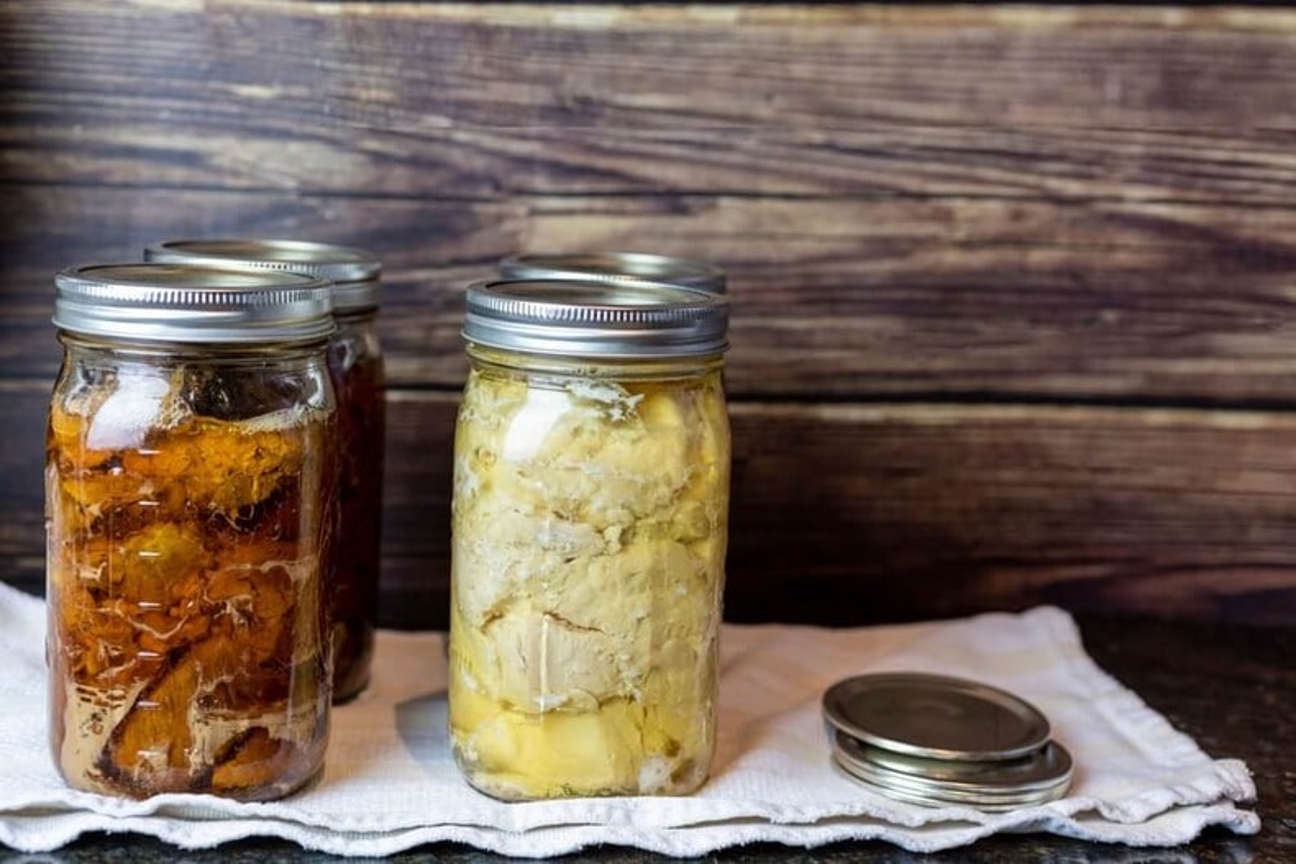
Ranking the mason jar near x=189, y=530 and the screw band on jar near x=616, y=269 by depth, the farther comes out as the screw band on jar.
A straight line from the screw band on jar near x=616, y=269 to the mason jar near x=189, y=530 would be twenty-five centimetres long.
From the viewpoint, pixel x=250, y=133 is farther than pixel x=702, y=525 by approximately nineteen centimetres.
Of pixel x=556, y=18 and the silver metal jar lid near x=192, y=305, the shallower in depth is the silver metal jar lid near x=192, y=305.
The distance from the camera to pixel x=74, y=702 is seventy-four centimetres.
